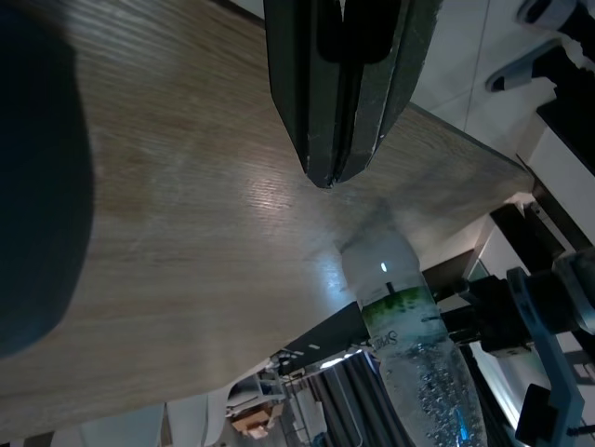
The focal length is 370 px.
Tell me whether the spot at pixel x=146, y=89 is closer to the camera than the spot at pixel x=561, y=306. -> Yep
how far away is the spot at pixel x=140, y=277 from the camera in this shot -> 0.229 m
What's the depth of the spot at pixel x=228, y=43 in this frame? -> 0.119 m
